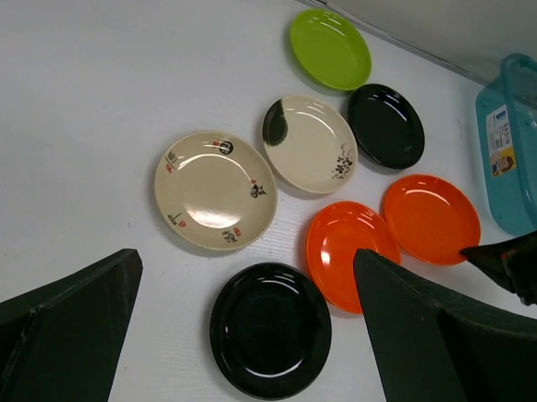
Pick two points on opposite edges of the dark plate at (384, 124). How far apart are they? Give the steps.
Actual span ~ 14.8 cm
Edge pixels: (360, 87), (411, 164)
Span in the image = sqrt((411 - 360)**2 + (164 - 87)**2) = 92 px
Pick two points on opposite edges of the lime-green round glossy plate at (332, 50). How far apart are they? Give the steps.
Actual span ~ 15.0 cm
Edge pixels: (297, 16), (364, 83)
Span in the image = sqrt((364 - 297)**2 + (83 - 16)**2) = 95 px
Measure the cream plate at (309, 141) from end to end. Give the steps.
Actual span ~ 14.8 cm
Edge pixels: (277, 101), (341, 184)
Span in the image = sqrt((341 - 277)**2 + (184 - 101)**2) = 105 px
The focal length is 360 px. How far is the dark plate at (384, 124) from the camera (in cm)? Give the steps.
Depth = focal length * actual span / span in the image = 360 * 14.8 / 92 = 57.9 cm
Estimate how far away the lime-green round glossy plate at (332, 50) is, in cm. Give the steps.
Depth = focal length * actual span / span in the image = 360 * 15.0 / 95 = 56.8 cm
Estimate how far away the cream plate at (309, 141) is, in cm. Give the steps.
Depth = focal length * actual span / span in the image = 360 * 14.8 / 105 = 50.7 cm
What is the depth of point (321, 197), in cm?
50.2
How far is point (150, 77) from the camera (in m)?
0.454
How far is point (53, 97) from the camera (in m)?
0.402
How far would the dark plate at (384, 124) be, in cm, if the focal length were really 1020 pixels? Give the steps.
Depth = focal length * actual span / span in the image = 1020 * 14.8 / 92 = 164.1 cm
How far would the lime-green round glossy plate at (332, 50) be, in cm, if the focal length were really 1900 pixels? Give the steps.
Depth = focal length * actual span / span in the image = 1900 * 15.0 / 95 = 300.0 cm
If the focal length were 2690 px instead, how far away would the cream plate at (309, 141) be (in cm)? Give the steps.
Depth = focal length * actual span / span in the image = 2690 * 14.8 / 105 = 379.2 cm
